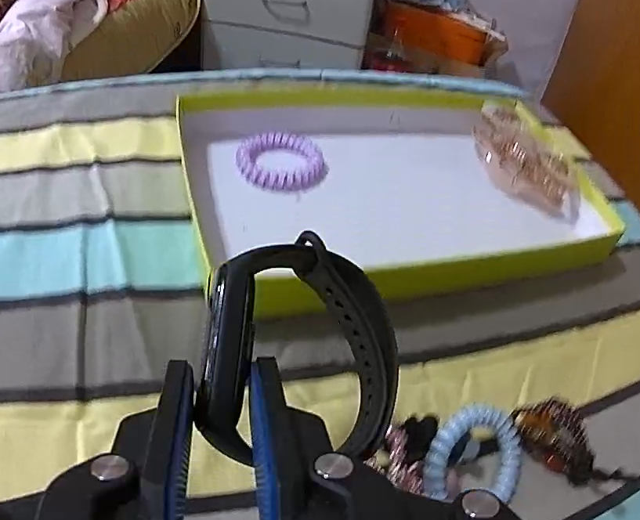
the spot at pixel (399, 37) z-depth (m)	1.164
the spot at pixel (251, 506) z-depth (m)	0.167
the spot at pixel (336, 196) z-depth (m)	0.291
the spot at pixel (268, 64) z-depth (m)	1.078
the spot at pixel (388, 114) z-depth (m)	0.344
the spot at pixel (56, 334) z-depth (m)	0.194
